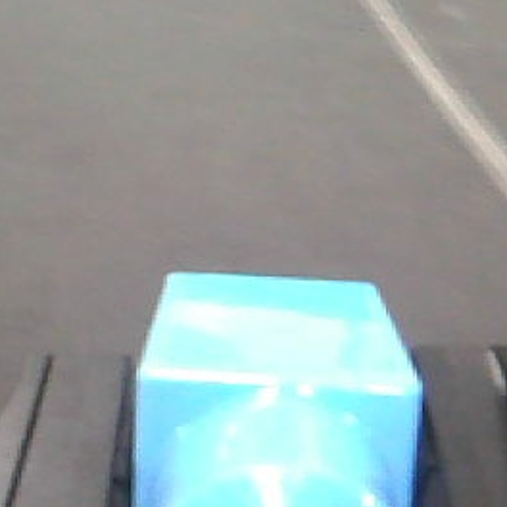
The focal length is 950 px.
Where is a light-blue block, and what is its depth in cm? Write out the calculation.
Location: (277, 392)
Opposite edges: (134, 454), (413, 463)
Apparent span = √((413 - 134)² + (463 - 454)²) = 279 px
True span ≈ 2.9 cm
Distance from the camera = focal length · true span / apparent span = 950 · 2.9 / 279 = 9.9 cm
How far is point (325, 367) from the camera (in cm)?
10.2
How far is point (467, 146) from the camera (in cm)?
78.8
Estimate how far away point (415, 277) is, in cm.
65.8
